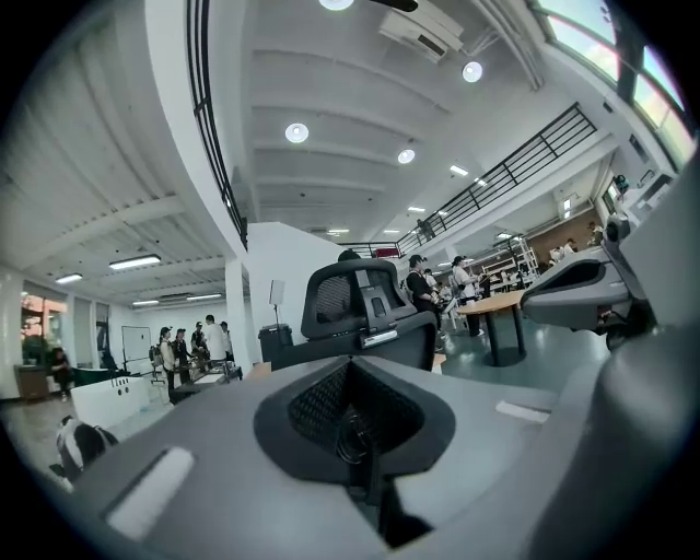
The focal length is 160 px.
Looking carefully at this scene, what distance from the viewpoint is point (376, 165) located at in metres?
5.560

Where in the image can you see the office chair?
(357, 300)

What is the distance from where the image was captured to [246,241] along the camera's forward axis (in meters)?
3.658

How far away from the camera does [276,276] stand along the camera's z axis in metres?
3.644

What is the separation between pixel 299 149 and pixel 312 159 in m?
0.591

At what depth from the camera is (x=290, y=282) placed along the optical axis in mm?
3722

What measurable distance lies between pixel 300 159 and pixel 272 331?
520.0cm

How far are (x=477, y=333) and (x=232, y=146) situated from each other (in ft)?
21.443

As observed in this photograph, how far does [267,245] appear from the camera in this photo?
3.773 metres

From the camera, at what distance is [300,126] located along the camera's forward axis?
2.734 meters

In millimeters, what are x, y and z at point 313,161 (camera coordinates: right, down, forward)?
(-1220, -3855, 4823)

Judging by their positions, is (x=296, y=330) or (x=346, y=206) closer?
(x=296, y=330)

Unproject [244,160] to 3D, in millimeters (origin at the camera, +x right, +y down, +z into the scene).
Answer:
(-2480, -2730, 3017)

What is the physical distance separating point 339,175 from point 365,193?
1674 millimetres

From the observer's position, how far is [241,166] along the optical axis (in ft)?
10.362

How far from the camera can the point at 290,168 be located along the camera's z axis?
191.04 inches

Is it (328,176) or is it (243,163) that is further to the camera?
(328,176)

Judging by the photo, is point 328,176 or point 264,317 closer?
point 264,317
